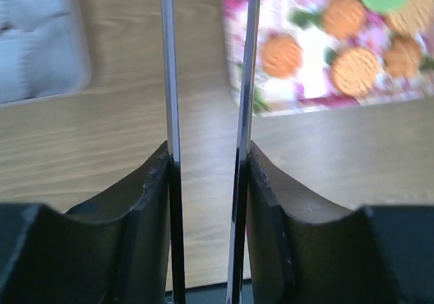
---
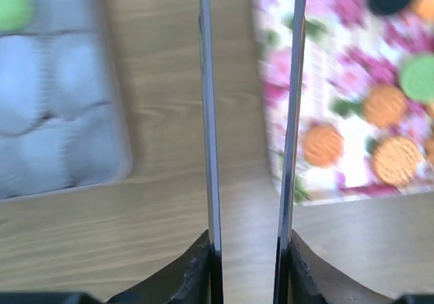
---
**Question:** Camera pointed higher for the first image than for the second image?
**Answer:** no

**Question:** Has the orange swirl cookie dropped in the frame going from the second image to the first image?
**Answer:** no

